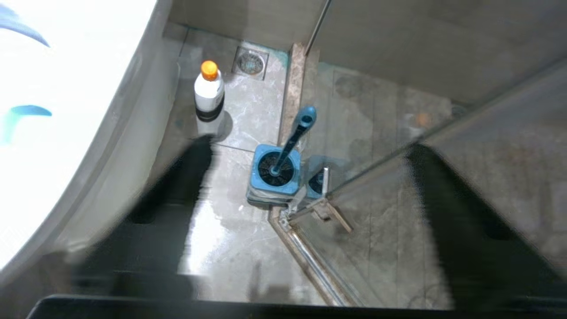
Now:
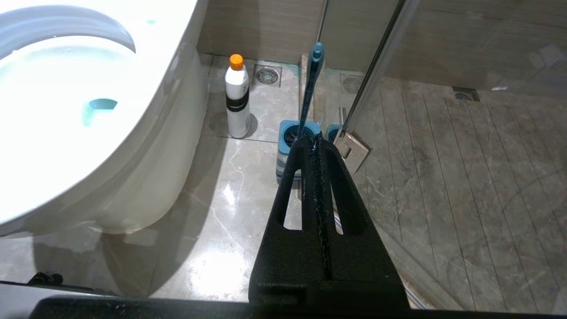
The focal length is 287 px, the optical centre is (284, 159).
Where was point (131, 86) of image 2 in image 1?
[53, 141]
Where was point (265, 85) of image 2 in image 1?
[246, 76]
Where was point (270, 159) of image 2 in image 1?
[242, 172]
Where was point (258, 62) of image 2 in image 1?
[242, 43]
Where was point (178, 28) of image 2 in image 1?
[127, 46]
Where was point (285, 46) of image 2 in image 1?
[275, 31]
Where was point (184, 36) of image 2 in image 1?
[135, 59]
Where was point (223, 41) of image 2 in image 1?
[201, 14]
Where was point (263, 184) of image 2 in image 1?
[231, 202]
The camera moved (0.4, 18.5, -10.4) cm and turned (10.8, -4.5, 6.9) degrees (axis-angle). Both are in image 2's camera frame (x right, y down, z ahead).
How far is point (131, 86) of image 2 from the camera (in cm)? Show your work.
Match in image 1: (53, 141)
Lens distortion: small
With the camera's turn undone = (53, 141) rotated by (-10.8, 4.5, -6.9) degrees = (88, 220)
Shift in y = 220 - 86 = 134 px
Pixels from centre = 220 - 159 = 61 px
Depth = (focal length · move down - pixels from centre · move ahead) / shift = (287 · 18.5 - 61 · (-10.4)) / 134 = (5309.5 - (-634.4)) / 134 = 5943.9 / 134 = 44.4 cm
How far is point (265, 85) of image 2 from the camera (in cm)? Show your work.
Match in image 1: (246, 76)
Lens distortion: small
With the camera's turn undone = (246, 76) rotated by (-10.8, 4.5, -6.9) degrees = (264, 136)
Shift in y = 136 - 85 = 51 px
Pixels from centre = 136 - 159 = -23 px
Depth = (focal length · move down - pixels from centre · move ahead) / shift = (287 · 18.5 - (-23) · (-10.4)) / 51 = (5309.5 - 239.2) / 51 = 5070.3 / 51 = 99.4 cm
